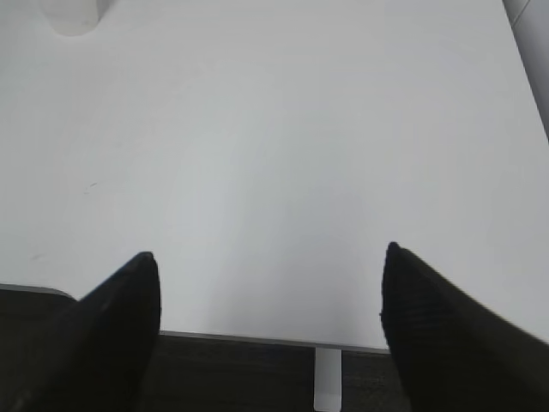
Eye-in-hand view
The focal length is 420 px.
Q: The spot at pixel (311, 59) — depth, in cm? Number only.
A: 47.2
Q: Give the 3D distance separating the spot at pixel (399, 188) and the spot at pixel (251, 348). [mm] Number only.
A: 197
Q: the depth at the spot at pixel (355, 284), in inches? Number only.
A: 13.7
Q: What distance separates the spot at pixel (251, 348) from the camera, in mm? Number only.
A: 321
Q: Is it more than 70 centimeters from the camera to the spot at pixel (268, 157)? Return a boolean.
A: False
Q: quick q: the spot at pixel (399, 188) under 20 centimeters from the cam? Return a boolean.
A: False
